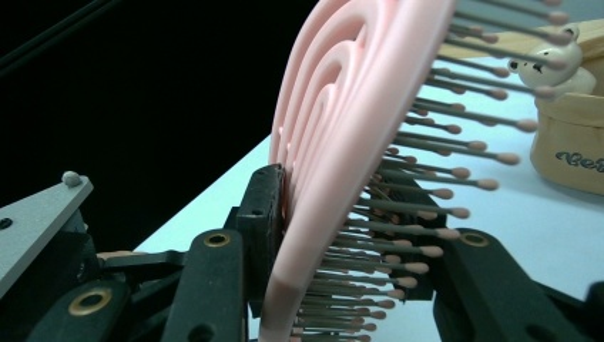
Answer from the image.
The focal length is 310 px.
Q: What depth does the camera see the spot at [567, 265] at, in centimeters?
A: 17.7
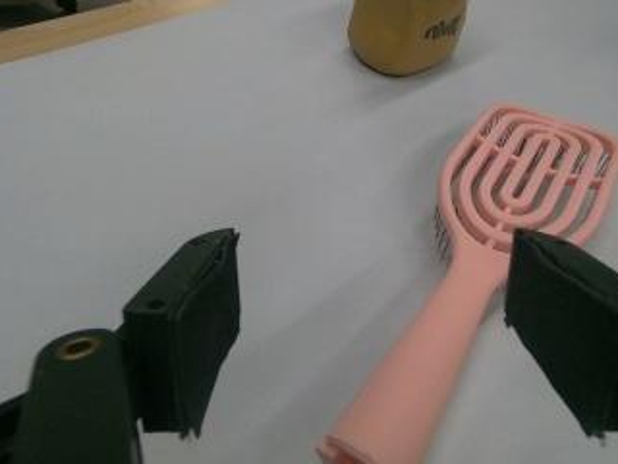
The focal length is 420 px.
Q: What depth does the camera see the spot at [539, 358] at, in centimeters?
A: 8.5
